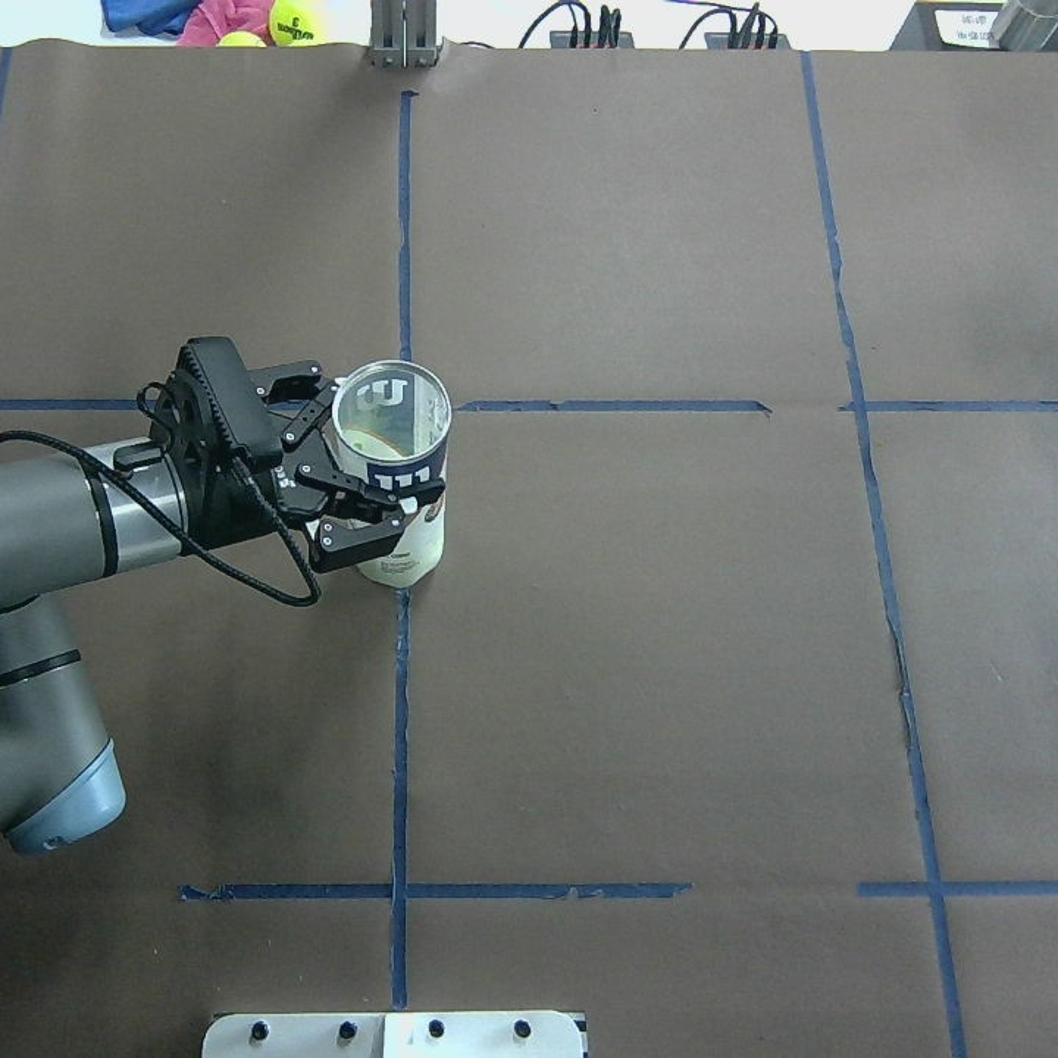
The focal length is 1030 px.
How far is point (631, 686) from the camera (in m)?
0.81
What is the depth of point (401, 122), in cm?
101.2
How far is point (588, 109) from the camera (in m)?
1.02
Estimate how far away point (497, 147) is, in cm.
99.9
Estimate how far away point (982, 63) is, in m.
1.04
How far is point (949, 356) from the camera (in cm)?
92.0
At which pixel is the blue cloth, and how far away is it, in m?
(163, 16), 1.175 m
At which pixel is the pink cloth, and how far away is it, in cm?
(210, 21), 116.0 cm
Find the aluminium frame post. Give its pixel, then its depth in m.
(403, 33), 0.990 m
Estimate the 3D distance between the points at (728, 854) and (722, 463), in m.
0.32
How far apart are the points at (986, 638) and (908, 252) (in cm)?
37.1
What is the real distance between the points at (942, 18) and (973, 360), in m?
0.45
